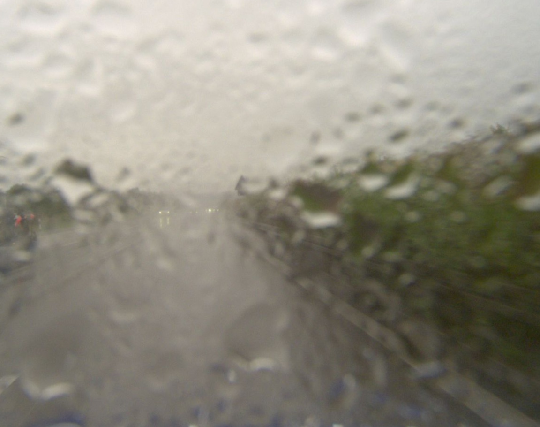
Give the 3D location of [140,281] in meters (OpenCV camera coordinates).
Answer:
(-2.89, 1.49, 8.95)

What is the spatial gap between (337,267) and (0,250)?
11.6 m

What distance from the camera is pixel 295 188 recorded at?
15.4 metres

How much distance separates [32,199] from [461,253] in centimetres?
5033

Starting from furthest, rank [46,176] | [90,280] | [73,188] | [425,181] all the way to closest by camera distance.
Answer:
[73,188], [46,176], [90,280], [425,181]

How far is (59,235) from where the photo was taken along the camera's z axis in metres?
19.8

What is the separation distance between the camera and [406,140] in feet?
18.8

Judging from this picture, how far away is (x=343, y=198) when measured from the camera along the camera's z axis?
921cm

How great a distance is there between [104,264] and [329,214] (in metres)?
7.26

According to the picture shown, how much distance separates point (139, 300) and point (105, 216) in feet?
214

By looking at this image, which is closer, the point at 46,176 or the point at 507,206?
the point at 507,206

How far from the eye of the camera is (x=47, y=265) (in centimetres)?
1191

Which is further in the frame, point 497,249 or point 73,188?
point 73,188

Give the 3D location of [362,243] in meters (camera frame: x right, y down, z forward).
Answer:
(1.44, 0.51, 7.63)

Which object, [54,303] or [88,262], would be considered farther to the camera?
[88,262]

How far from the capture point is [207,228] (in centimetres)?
1323

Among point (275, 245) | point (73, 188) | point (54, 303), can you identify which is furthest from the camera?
point (73, 188)

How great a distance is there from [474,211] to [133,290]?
608 centimetres

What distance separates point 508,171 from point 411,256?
134cm

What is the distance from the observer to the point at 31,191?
43956mm

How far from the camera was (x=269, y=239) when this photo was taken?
59.8 ft

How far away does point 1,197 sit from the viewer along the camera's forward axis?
36185mm

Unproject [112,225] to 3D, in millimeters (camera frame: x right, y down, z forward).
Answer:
(-11231, 868, 28215)
